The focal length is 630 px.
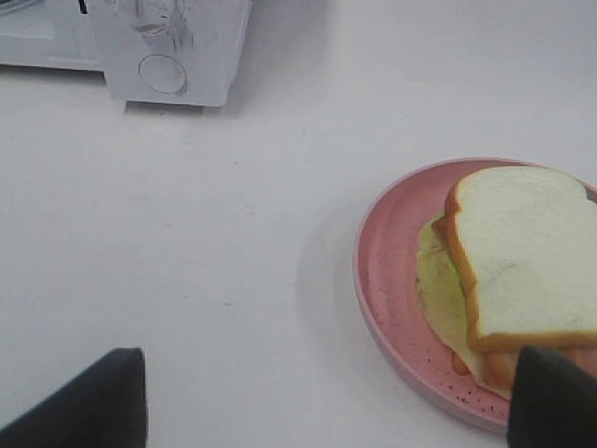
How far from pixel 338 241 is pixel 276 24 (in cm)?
27.2

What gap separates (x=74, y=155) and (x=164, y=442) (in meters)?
0.248

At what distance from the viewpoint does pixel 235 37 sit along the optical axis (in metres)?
0.530

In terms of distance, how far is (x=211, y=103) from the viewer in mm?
517

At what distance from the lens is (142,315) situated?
41.4 cm

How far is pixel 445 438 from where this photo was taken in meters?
0.362

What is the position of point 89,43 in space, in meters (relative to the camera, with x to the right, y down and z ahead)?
(-0.160, -0.138, 0.502)

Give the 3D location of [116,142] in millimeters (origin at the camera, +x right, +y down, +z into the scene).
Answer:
(-144, -64, 515)

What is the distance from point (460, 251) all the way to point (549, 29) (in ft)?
1.151

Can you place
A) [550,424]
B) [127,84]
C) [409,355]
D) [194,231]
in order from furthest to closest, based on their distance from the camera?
[127,84]
[194,231]
[409,355]
[550,424]

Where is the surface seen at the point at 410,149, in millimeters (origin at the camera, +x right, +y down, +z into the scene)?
(92, -61, 515)

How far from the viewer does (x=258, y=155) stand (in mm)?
507

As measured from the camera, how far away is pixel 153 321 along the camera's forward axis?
1.346 ft

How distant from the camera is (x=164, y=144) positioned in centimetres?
51.4

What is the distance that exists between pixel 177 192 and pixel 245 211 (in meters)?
0.055

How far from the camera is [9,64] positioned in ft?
1.755

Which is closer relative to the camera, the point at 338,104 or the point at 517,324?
the point at 517,324

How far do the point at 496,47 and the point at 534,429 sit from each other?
0.559m

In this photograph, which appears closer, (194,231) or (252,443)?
(252,443)

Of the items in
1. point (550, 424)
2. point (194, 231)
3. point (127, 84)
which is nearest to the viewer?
point (550, 424)

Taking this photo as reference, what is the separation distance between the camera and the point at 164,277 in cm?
43.2

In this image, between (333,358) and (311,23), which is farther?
(311,23)

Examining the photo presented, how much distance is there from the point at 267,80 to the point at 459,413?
338 millimetres
